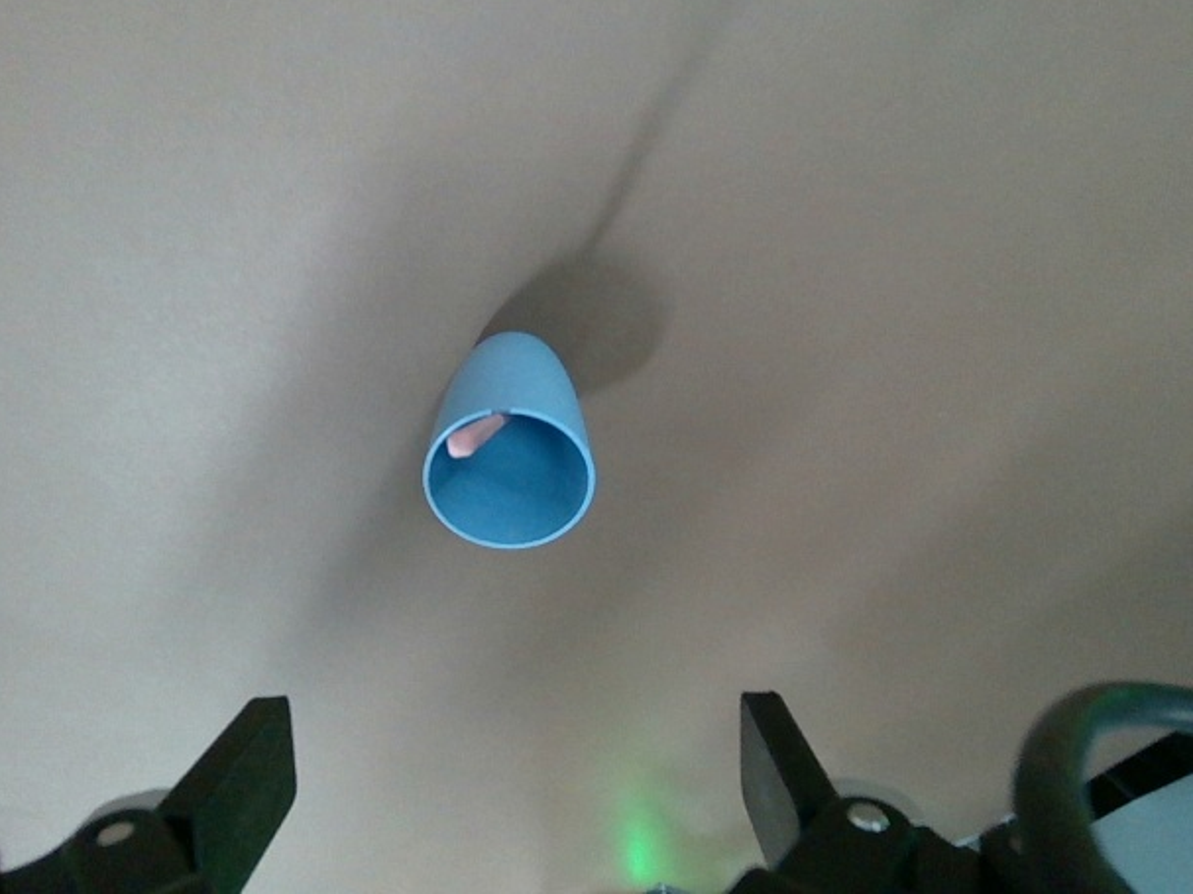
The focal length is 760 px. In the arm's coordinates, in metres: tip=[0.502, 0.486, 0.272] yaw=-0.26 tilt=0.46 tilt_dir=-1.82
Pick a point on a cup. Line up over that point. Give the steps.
Cup: pixel (508, 447)
Spot straight below the gripper: (538, 254)
Error right in the image ≈ -0.018 m
Error up in the image ≈ -0.094 m
Image right, in the arm's axes = (cos(yaw), sin(yaw)) = (cos(-0.26), sin(-0.26)) = (0.966, -0.257)
Image up, in the arm's axes = (-sin(yaw), cos(yaw)) = (0.257, 0.966)
Move = error right × image right + error up × image up = -0.018 × (0.966, -0.257) + (-0.094) × (0.257, 0.966) = (-0.042, -0.086) m
New position = tip + move = (0.502, 0.486) + (-0.042, -0.086) = (0.460, 0.400) m
Distance to move = √((-0.042)² + (-0.086)²) = 0.096 m
Lined up before moving (within 0.02 m)? 0.096 ≥ 0.02, so no
